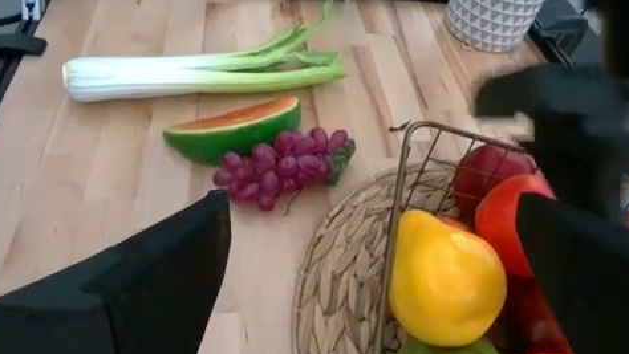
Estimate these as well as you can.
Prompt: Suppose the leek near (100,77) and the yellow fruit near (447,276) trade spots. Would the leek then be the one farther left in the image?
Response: no

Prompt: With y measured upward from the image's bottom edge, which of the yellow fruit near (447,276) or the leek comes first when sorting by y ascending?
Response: the yellow fruit

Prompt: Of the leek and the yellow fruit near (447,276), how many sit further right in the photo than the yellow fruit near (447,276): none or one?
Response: none

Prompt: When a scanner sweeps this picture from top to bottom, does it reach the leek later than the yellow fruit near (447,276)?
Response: no

